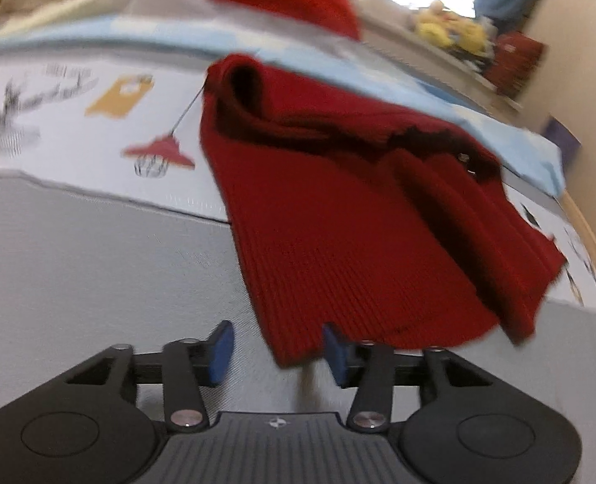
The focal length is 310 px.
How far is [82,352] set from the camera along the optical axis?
0.516 feet

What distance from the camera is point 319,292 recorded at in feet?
0.75

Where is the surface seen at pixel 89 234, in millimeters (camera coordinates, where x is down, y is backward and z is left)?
(-8, -219, 176)

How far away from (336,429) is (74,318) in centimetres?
20.0

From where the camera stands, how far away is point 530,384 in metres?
0.24

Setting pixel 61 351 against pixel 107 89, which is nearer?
pixel 61 351

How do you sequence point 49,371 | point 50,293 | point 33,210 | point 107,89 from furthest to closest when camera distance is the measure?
point 107,89 > point 33,210 > point 50,293 > point 49,371

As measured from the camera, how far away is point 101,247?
217mm

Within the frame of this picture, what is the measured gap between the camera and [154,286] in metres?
0.21

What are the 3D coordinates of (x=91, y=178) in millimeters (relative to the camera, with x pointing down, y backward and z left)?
(-70, -267, 216)

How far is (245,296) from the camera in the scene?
229 millimetres

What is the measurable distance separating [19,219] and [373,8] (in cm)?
137.6

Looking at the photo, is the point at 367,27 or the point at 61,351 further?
the point at 367,27

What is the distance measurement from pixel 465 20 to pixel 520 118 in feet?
2.05

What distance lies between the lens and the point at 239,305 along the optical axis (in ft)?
0.73

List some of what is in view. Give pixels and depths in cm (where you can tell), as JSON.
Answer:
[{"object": "printed white sheet", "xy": [81, 141], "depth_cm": 29.8}, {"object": "dark red ribbed knit garment", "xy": [351, 224]}]

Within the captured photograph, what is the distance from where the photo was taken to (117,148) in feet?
1.00

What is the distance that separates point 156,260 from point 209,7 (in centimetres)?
65.5
